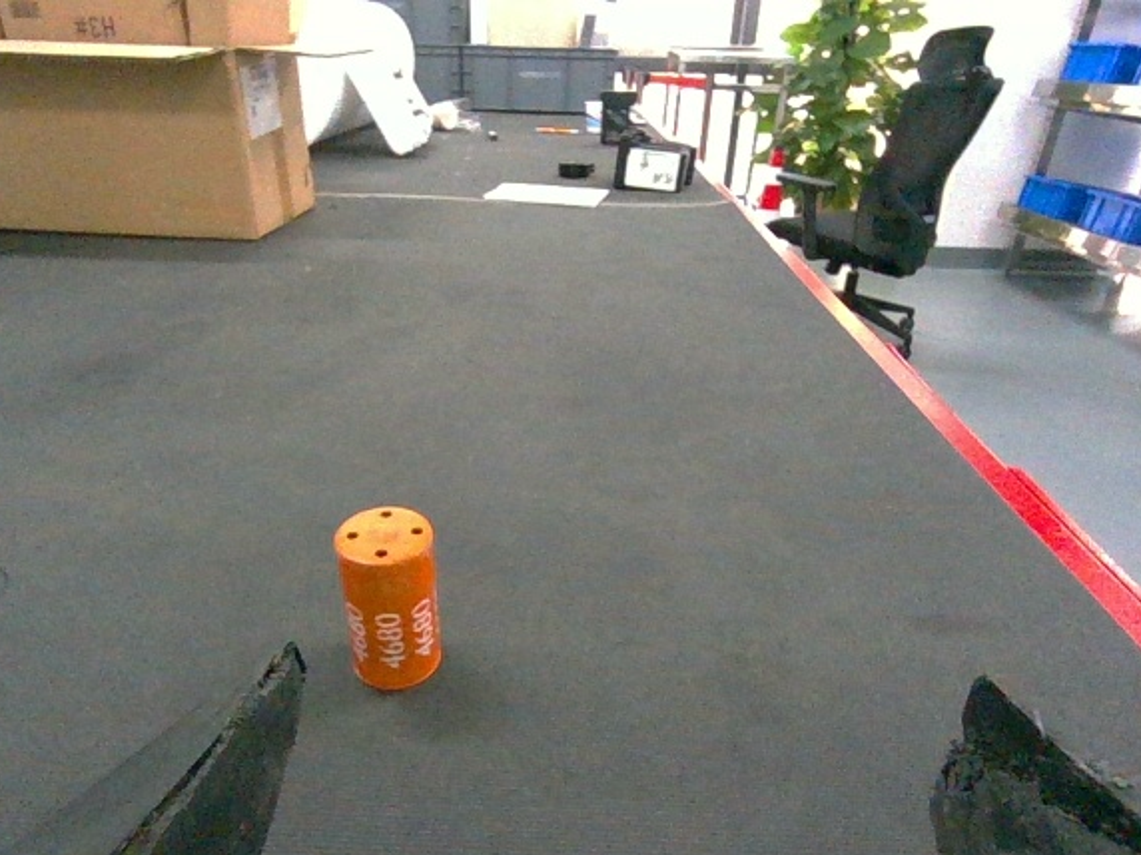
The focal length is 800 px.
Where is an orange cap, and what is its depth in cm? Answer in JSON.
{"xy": [383, 547], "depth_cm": 36.1}
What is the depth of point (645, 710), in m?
0.386
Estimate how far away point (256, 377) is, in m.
0.732
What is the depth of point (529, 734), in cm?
37.2
